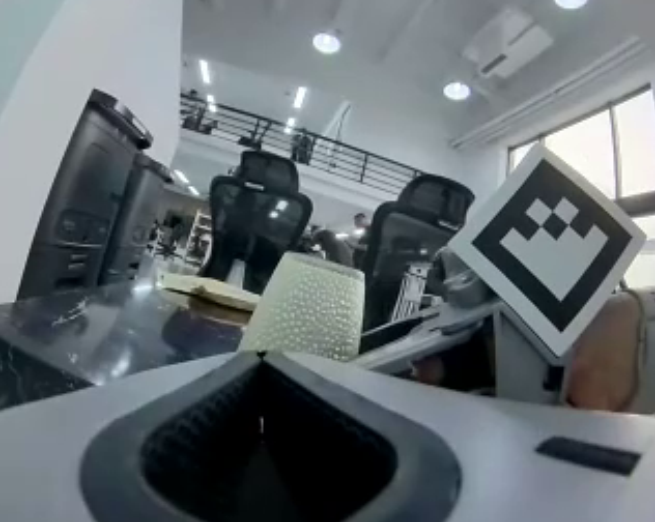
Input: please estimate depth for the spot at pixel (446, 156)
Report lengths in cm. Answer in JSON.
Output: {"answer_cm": 657.4}
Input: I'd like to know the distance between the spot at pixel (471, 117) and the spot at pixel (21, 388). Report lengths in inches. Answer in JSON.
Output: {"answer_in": 308.2}
